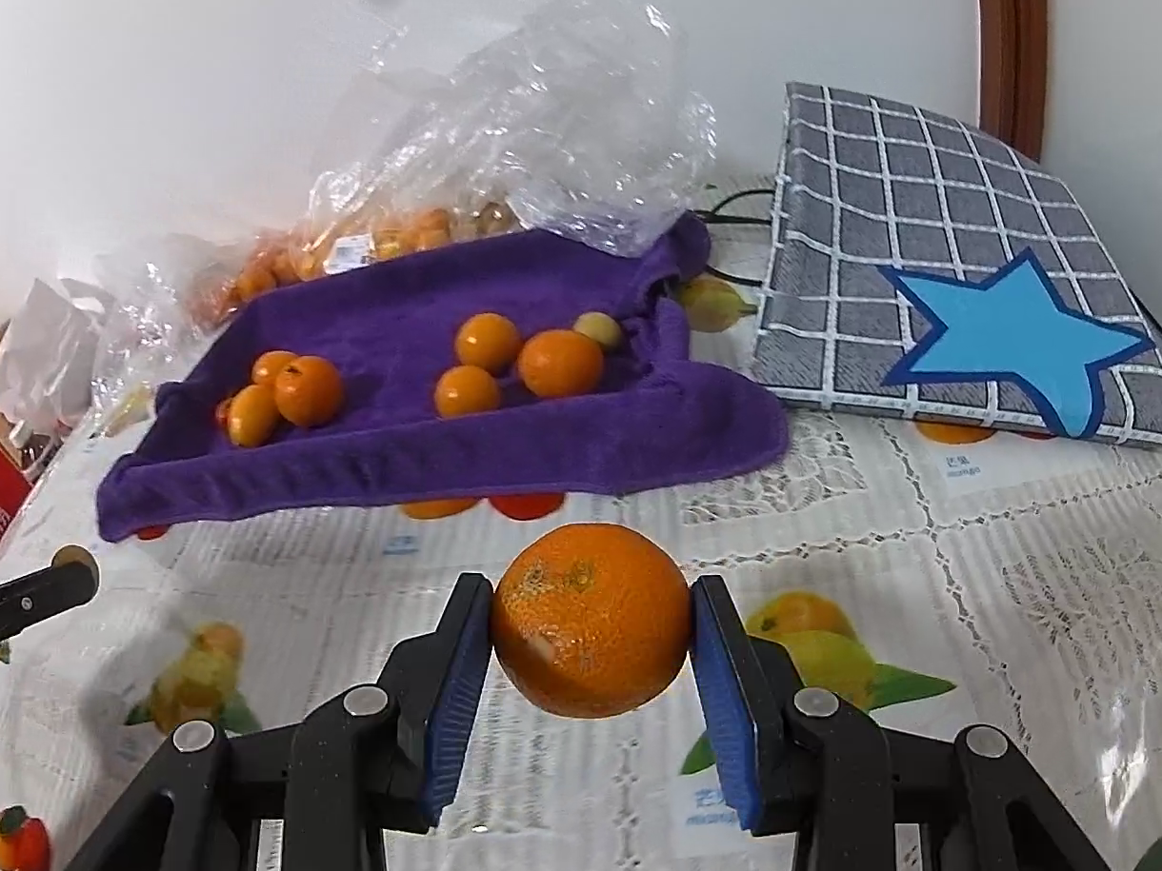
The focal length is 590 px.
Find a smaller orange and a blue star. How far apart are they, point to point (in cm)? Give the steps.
Smaller orange: pixel (465, 388), depth ≈ 27.7 cm
Blue star: pixel (1010, 327), depth ≈ 24.4 cm
Difference across the image ≈ 27.9 cm
Depth difference = 27.7 - 24.4 = 3.3 cm
Distance = √(difference across the image² + depth difference²) = √(27.9² + 3.3²) = 28.1 cm
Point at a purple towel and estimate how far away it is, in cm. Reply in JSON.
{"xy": [666, 418], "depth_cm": 23.2}
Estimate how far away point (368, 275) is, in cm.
41.3
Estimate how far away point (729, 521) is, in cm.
22.5
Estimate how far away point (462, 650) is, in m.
0.091
